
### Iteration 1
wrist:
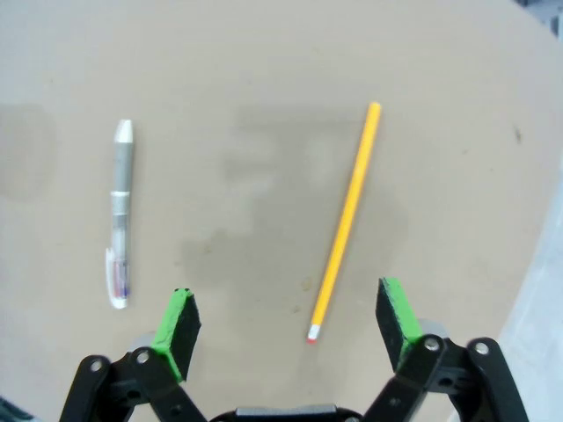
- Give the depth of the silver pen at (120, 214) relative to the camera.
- 21.2 cm
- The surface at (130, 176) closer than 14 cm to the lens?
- no
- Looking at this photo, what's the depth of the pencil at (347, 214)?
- 22.6 cm

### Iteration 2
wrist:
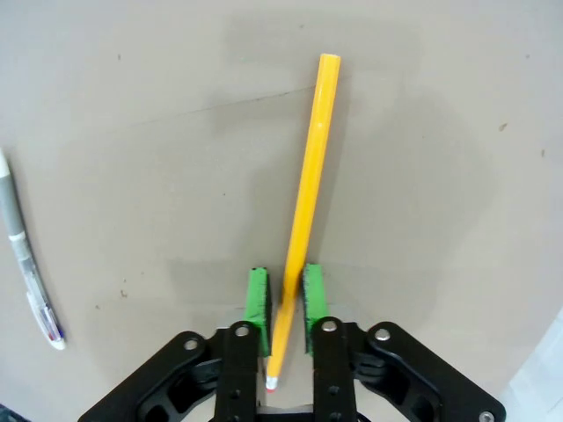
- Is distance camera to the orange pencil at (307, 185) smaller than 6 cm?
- no

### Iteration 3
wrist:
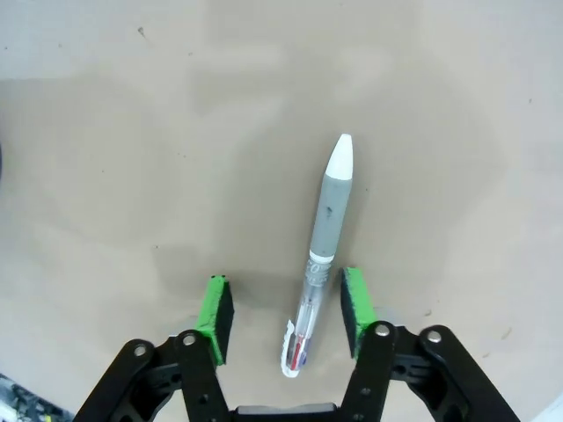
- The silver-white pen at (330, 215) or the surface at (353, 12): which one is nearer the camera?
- the surface at (353, 12)
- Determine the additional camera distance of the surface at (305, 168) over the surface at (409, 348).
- 3.1 cm
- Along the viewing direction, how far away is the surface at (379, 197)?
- 13.1 cm

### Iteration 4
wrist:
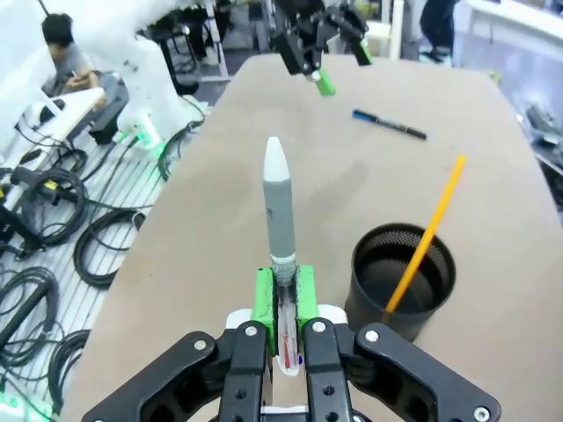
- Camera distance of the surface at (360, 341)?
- 9.0 cm

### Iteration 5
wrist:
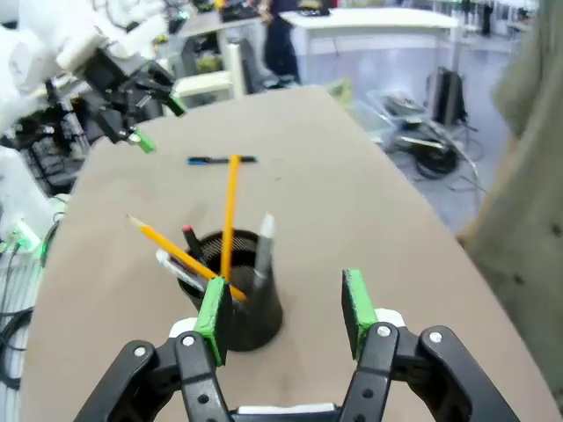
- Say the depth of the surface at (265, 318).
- 28.0 cm
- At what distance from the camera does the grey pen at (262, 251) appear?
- 24.9 cm
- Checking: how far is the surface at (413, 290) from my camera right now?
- 32.7 cm
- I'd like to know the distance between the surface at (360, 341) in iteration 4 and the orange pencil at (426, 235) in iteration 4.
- 16.5 cm
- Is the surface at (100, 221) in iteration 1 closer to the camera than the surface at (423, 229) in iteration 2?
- no
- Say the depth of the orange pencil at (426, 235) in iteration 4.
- 22.9 cm
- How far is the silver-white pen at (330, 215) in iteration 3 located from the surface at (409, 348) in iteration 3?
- 5.9 cm
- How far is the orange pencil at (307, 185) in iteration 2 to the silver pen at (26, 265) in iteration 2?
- 17.4 cm
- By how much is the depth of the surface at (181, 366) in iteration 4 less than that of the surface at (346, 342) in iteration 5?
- 21.3 cm
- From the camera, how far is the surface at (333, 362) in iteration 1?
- 25.4 cm
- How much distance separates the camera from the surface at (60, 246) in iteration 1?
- 21.8 cm
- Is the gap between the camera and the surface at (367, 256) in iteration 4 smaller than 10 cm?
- no
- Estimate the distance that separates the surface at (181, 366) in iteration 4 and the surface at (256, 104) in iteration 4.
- 54.2 cm
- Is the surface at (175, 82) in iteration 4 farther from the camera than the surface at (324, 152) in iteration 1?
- yes
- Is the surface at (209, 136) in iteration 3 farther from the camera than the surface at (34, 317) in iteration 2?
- no
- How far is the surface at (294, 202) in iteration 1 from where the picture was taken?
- 22.5 cm
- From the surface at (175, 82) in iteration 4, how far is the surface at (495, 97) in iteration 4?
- 245.3 cm
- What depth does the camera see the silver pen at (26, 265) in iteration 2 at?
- 14.9 cm
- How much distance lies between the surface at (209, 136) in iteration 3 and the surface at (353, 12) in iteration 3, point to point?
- 7.3 cm
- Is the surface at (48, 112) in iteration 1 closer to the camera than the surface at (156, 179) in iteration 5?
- yes
